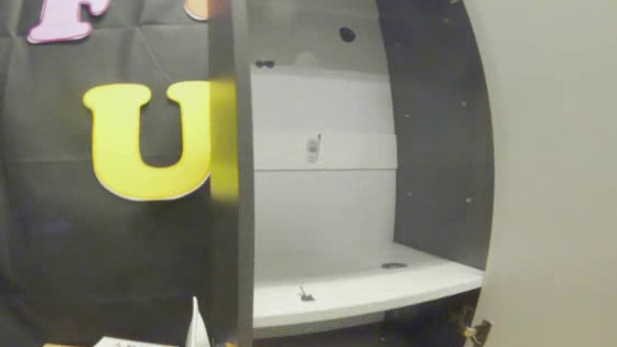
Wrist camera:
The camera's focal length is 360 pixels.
Prompt: Please verify whether the lens is less than 320 mm from the surface at (303,230).
Response: nope

Prompt: Could you estimate how far the surface at (320,195) is from the camera?
Response: roughly 661 mm

Prompt: Compute the norm of the vector from the surface at (284,11) to the surface at (345,270).
Response: roughly 566 mm

Prompt: Which has the larger depth value, the surface at (116,1) or the surface at (284,11)?
Response: the surface at (116,1)

Prompt: Please report the distance between the lens and the surface at (345,270).
Response: roughly 518 mm

Prompt: distance from the surface at (320,195) to the surface at (116,1)?
Response: roughly 805 mm

Prompt: What's the camera's distance to the surface at (99,126)?
Response: roughly 692 mm

Prompt: Distance of the surface at (358,57) from the lens?
Response: roughly 706 mm

